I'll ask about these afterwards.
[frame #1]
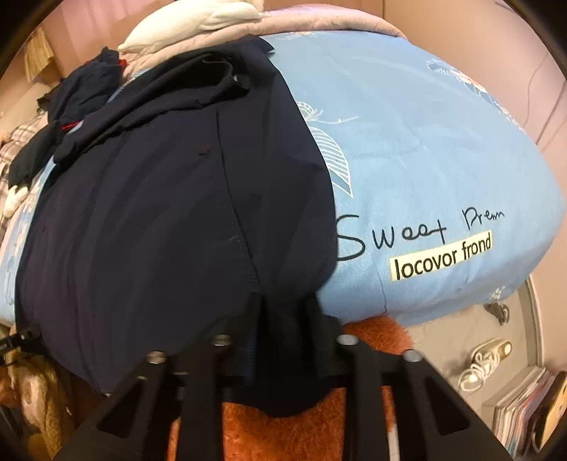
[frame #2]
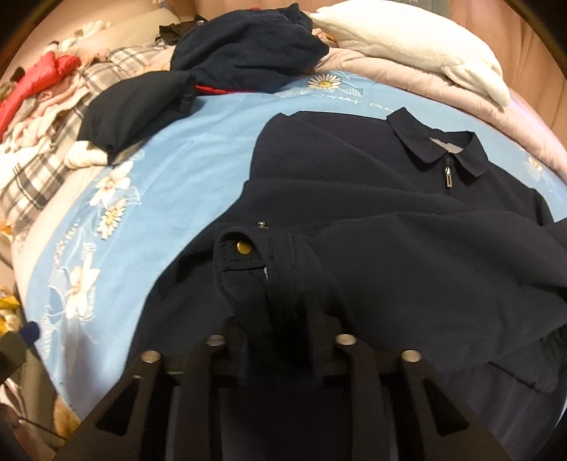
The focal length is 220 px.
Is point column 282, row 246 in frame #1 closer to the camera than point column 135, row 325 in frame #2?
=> Yes.
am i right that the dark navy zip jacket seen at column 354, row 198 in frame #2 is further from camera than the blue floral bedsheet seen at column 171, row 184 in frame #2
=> No.
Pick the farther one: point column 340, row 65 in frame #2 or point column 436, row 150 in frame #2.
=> Point column 340, row 65 in frame #2.
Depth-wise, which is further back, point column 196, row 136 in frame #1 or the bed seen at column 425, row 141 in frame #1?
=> Point column 196, row 136 in frame #1.
